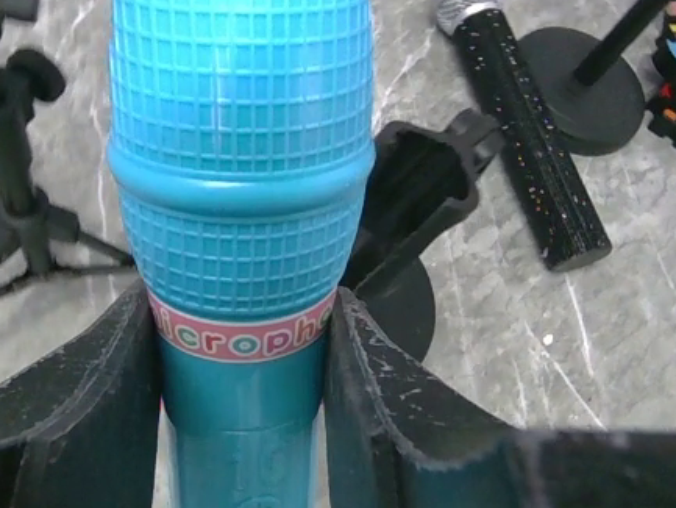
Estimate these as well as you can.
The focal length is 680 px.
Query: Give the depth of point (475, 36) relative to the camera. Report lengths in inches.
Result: About 18.5 in.
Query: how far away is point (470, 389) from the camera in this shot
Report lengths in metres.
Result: About 0.398 m.
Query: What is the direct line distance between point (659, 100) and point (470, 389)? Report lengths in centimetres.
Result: About 28.4 cm.
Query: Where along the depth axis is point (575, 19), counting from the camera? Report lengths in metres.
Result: About 0.557 m.
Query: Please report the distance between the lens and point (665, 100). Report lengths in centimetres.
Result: About 52.0 cm.
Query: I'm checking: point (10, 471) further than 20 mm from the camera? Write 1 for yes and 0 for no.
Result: 1
